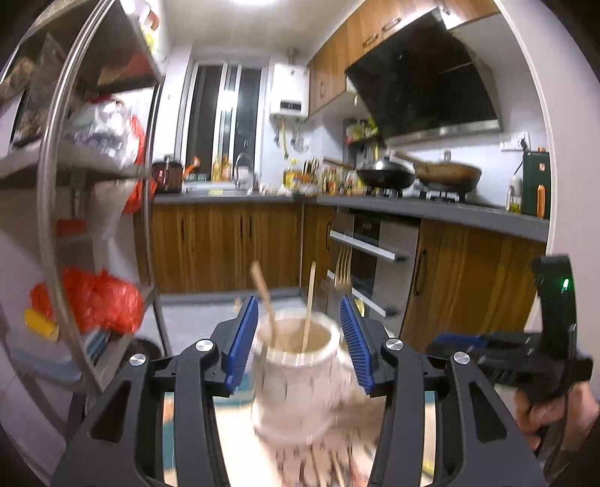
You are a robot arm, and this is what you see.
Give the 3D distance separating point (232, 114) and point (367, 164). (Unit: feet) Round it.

Somewhere around 5 feet.

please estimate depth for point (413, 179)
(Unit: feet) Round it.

Looks like 4 feet.

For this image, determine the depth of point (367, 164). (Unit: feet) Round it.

That's 4 feet.

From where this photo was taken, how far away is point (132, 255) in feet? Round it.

Roughly 4 feet from the viewpoint.

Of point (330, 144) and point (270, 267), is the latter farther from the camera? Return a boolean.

False

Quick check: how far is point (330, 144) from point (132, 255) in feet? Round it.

Close to 6 feet.

